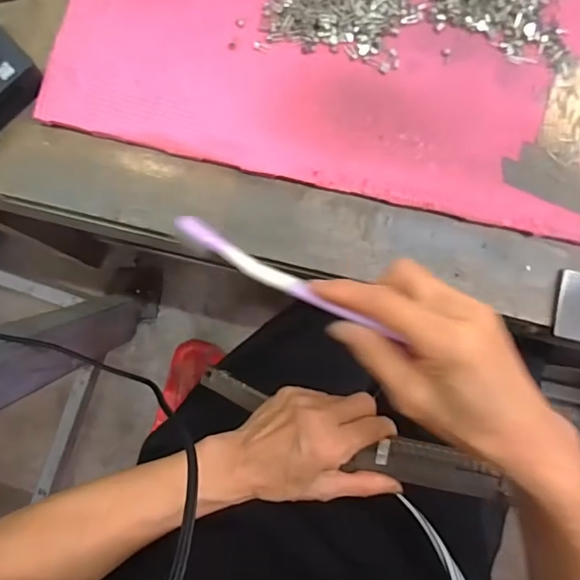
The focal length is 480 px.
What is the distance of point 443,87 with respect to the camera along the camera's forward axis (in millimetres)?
369

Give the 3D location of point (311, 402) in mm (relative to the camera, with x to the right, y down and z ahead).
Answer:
(14, 83, 362)

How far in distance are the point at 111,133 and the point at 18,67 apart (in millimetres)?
73

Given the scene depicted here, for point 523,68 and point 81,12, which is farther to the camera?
point 523,68

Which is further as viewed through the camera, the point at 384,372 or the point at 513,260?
the point at 513,260

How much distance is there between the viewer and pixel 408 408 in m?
0.268

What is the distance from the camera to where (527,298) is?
0.381 m

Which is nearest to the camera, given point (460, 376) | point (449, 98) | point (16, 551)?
point (460, 376)

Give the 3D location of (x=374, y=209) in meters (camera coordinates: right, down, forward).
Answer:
(0.061, -0.060, 0.368)

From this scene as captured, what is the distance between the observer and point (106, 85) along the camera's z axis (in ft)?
1.092

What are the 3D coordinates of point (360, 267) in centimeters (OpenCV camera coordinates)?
(5.0, -1.7, 36.3)

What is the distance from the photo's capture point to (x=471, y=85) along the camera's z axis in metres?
0.372

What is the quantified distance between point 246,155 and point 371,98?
10.1 centimetres

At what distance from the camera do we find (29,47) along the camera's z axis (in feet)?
1.102

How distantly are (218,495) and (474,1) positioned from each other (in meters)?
0.408

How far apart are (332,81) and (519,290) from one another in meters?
0.208

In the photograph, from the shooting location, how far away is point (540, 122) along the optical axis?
377 millimetres

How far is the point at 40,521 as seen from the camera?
330mm

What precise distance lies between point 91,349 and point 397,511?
556 mm

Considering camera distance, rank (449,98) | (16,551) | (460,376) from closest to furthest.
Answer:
(460,376) < (16,551) < (449,98)

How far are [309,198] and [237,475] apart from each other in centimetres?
21.1

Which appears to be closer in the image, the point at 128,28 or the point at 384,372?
the point at 384,372

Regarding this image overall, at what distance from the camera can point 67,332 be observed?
689 millimetres
